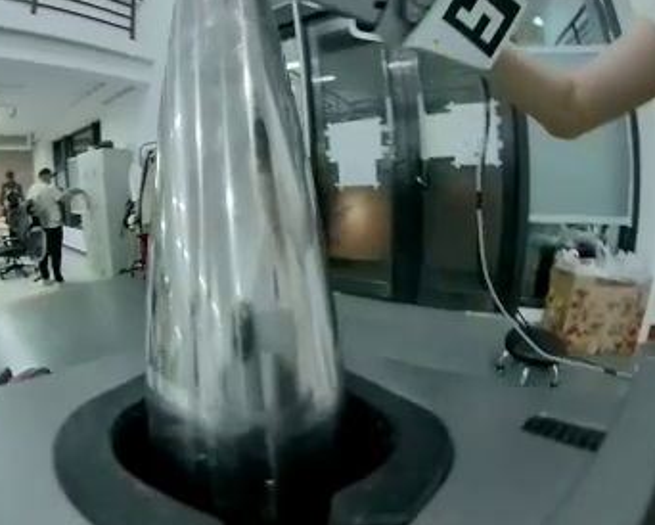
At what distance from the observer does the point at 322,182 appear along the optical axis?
2.635 meters

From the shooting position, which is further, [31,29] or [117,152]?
[117,152]

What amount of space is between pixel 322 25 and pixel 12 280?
5044 millimetres

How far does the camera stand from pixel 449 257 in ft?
7.956

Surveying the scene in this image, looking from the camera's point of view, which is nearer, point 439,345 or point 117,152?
point 439,345

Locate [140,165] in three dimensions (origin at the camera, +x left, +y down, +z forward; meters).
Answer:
(2.109, -1.063, 2.714)

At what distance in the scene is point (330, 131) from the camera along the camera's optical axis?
8.053 feet

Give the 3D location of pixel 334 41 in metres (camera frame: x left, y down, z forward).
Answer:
(-0.164, -1.930, 2.149)

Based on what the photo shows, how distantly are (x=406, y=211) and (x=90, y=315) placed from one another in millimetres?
2902

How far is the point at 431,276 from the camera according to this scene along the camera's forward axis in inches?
99.30

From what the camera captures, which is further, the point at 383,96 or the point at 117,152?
the point at 117,152

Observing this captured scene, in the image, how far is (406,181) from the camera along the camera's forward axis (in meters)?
2.349

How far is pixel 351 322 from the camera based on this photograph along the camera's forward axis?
233.2 centimetres

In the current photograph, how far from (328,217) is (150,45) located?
304.9cm

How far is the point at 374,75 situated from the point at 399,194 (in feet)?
3.335

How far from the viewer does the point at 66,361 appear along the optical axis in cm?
142.6

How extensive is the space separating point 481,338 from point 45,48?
4.470 meters

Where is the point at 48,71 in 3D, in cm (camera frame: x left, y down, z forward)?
(276.9, -187.1, 163.1)

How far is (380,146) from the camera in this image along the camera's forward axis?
2.342 m

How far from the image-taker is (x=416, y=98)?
2107 mm

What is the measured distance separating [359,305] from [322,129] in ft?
5.253
